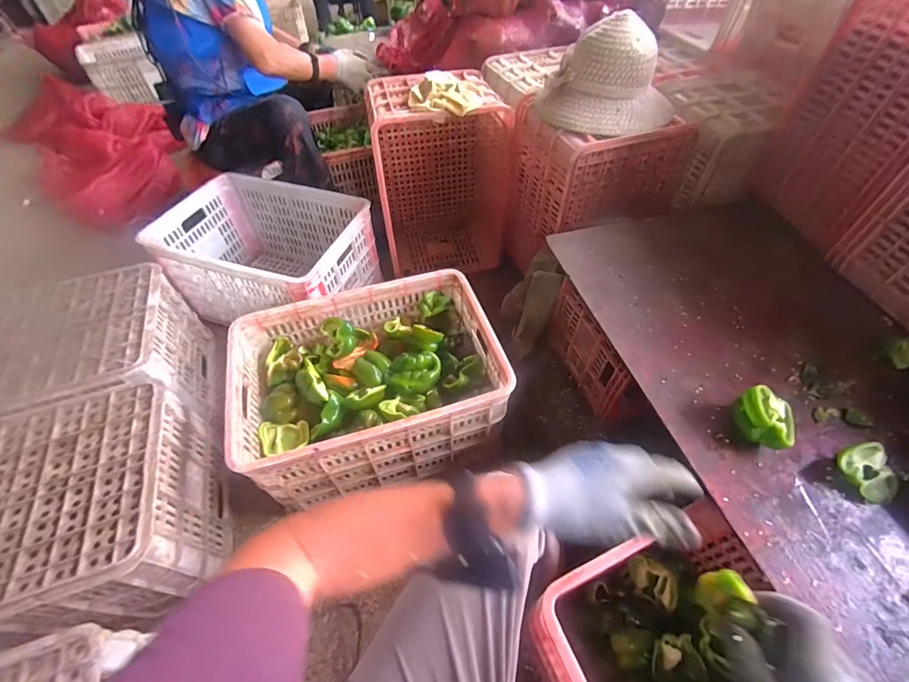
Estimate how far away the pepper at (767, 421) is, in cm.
57.9
